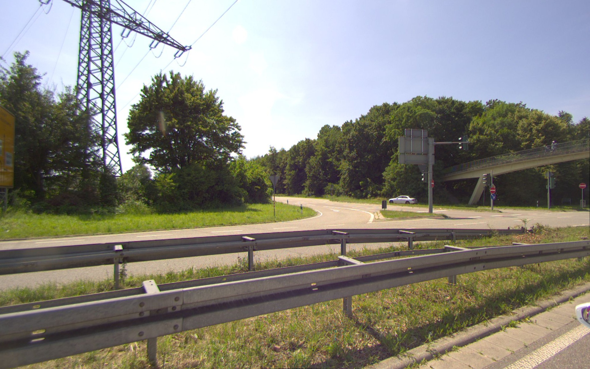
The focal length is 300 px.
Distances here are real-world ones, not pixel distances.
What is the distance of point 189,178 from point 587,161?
2615 inches

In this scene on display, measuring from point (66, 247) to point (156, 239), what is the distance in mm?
2413

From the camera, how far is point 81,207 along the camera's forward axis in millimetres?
17994

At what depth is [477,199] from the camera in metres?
48.0

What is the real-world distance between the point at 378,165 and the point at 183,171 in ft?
173

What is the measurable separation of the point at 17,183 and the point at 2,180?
7.29 m

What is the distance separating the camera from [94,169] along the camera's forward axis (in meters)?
21.6

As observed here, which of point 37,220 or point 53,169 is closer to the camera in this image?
point 37,220

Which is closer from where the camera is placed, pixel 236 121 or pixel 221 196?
pixel 221 196

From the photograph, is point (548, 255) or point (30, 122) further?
point (30, 122)

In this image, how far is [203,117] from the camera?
2560cm

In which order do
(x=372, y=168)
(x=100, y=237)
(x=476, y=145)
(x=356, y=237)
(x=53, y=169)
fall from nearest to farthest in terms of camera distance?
(x=356, y=237)
(x=100, y=237)
(x=53, y=169)
(x=476, y=145)
(x=372, y=168)

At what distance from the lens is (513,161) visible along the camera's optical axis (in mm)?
40637

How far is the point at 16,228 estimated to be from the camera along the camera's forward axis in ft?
38.6

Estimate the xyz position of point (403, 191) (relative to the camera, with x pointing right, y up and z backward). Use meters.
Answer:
(19.18, -0.81, -54.92)

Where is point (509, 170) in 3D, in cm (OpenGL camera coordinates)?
(3406, 244, -4847)

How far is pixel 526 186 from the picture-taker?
47613mm

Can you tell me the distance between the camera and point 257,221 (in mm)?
17647

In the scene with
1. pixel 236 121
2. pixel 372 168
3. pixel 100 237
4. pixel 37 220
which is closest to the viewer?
pixel 100 237

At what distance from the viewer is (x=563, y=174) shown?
48.9 metres

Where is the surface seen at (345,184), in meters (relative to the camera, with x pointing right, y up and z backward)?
(11.23, 0.47, -70.82)

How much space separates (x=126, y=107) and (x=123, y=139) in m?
3.40

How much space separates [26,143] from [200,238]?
15.3m
